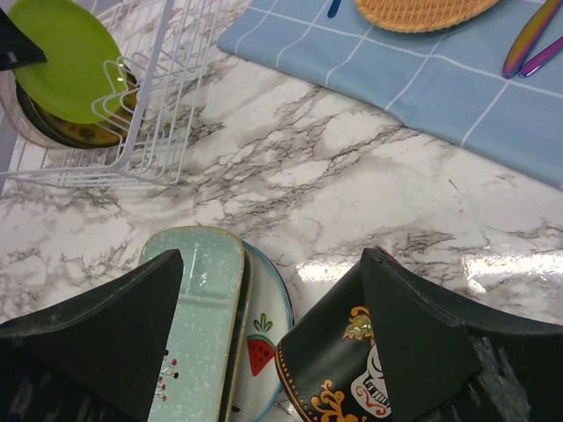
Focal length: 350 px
How much reach is still needed along the approach axis to get level with the rack at column 155, row 157?
=> About 12.1 inches
Fingertips to the top mint-green plate at column 65, row 83, what's the distance?
=> About 17.6 inches
Tell me the distance from the viewpoint to the teal plate at column 188, row 393.
=> About 12.6 inches
Test item: indicate whether the rack at column 155, row 157 is located left or right of the gripper.
=> Left
Please say if the teal plate at column 188, row 393 is on the left or right of the tool.
=> Left
